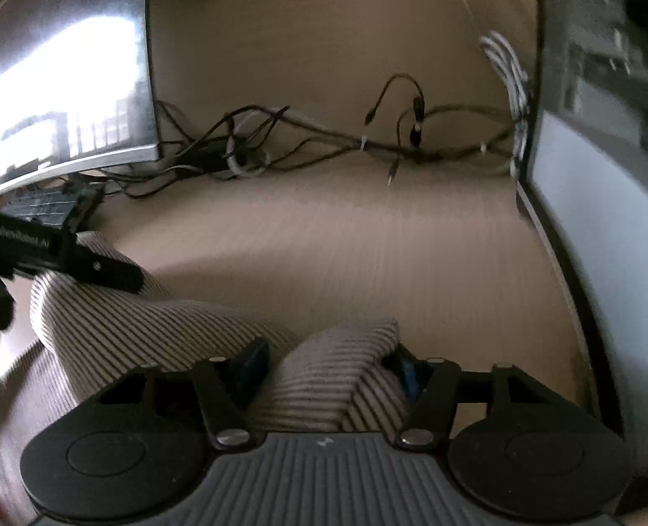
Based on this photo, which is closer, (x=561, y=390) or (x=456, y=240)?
(x=561, y=390)

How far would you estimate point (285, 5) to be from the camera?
0.298 metres

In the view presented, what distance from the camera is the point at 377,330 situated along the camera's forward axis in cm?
13.5

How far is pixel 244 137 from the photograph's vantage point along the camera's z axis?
36.8 centimetres

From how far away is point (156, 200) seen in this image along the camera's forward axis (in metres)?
0.380

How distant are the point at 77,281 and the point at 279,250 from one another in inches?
6.68

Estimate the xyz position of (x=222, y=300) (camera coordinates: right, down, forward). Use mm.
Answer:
(-77, 28, 226)

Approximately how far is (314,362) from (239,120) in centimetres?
34.0

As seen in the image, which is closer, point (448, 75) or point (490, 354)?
point (490, 354)

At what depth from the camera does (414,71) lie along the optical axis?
316 millimetres

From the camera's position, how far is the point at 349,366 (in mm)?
115

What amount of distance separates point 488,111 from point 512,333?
280mm

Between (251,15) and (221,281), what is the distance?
0.357 meters

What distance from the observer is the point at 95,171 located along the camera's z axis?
1.401 feet

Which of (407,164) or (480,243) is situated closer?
(480,243)

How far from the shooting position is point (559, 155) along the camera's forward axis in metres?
0.212

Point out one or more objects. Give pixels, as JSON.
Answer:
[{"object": "monitor", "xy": [67, 84]}]

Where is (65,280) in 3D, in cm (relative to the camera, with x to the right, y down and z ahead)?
(-14.7, 0.9, 13.3)
